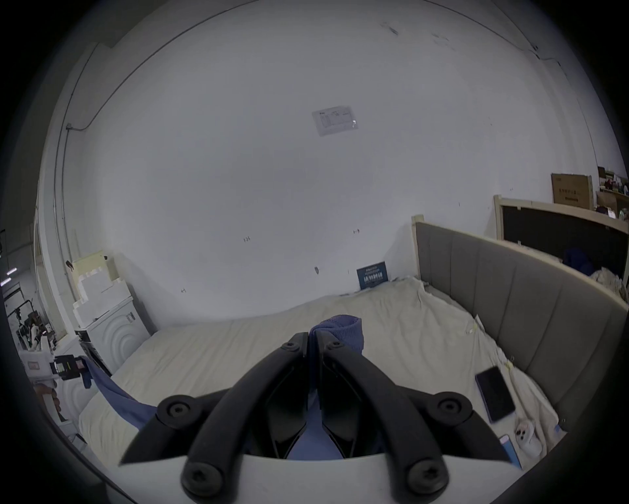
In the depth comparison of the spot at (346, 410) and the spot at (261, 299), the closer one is the spot at (346, 410).
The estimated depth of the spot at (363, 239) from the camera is 102.3 centimeters.
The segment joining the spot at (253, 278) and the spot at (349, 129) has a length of 103.1 centimeters.
